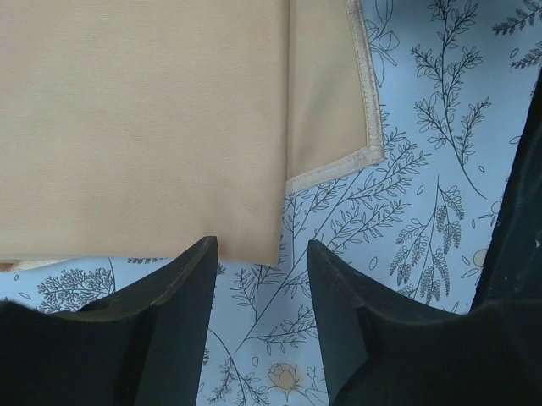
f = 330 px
<question>Is the claim 'the stitched hem located at column 371, row 154 is not on the right side of the photo' correct?</question>
<answer>no</answer>
<question>From the camera's view, which side of the gripper, right or left, is opposite the side the stitched hem located at column 371, row 154 is on?</question>
<answer>left</answer>
<question>Sliding the cloth located at column 161, row 122 straight sideways out of the frame, which way is the longer trip, left or right?</question>
<answer>right</answer>
